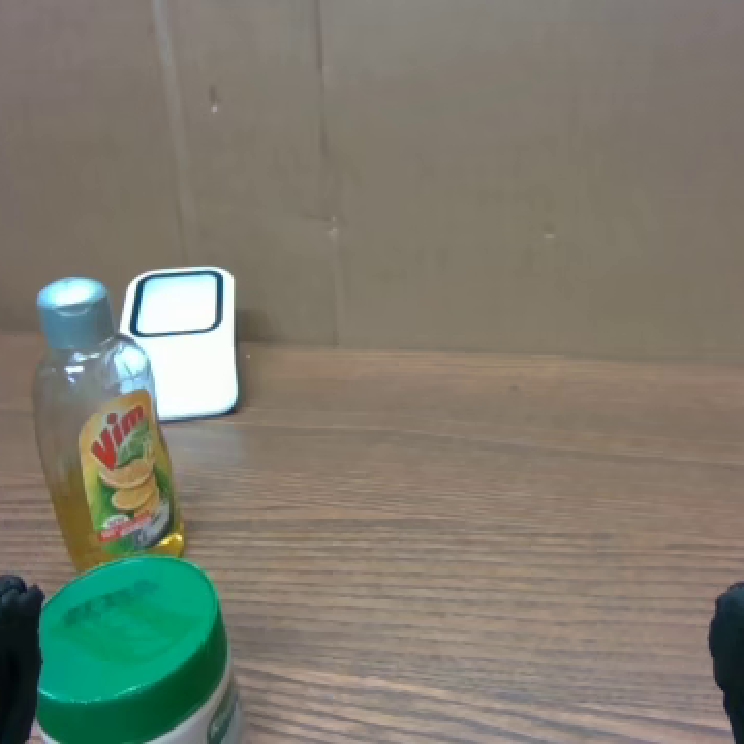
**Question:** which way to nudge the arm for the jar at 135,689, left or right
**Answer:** Left

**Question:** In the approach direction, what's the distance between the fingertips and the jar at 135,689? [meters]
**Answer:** Around 0.075m

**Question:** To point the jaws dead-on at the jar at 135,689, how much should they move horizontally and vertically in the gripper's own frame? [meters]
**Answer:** 0.081m to the left, 0.106m down

